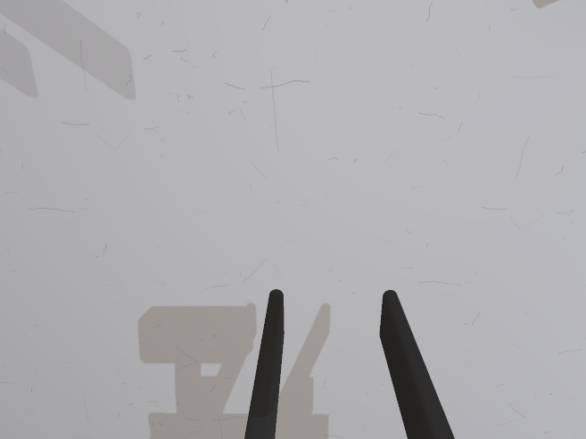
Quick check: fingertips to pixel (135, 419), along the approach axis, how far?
7.7 cm.
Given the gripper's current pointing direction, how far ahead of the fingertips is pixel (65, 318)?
7.6 cm.
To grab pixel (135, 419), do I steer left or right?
Left.
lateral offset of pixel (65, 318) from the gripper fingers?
16.0 cm left.
